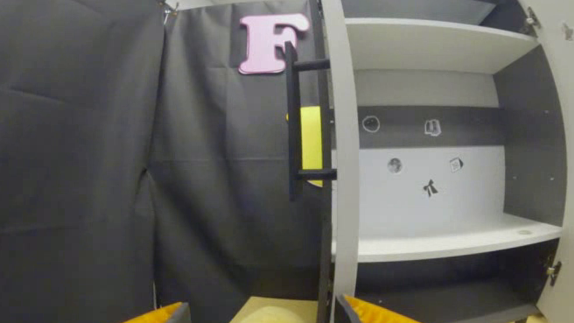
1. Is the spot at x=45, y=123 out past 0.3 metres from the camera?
Yes
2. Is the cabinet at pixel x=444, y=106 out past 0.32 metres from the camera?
Yes
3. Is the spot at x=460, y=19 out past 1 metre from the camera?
No
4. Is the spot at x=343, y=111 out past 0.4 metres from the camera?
No
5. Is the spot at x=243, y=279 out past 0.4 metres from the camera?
Yes
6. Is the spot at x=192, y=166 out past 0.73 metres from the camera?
Yes
